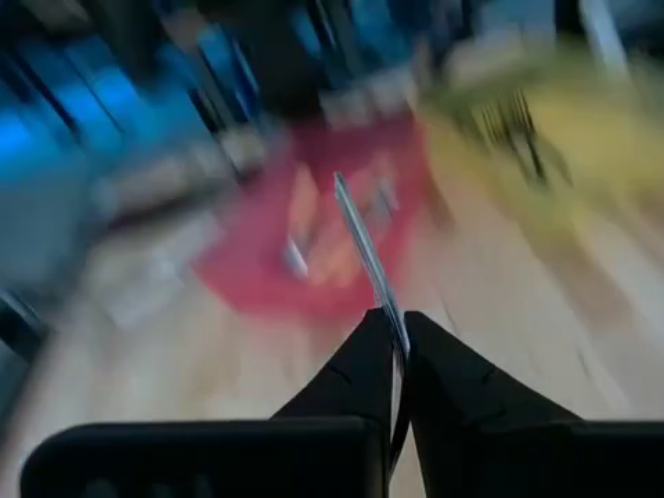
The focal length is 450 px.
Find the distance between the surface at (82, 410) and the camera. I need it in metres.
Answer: Approx. 0.445 m.
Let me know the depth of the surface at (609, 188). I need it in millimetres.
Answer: Approx. 382 mm.
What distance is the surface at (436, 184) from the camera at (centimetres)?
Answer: Approx. 50.2 cm.
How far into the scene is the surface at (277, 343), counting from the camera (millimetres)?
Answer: Approx. 417 mm.
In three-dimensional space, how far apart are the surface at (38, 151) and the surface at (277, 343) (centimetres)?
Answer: Approx. 433.4 cm.
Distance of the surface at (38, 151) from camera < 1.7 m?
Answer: No.
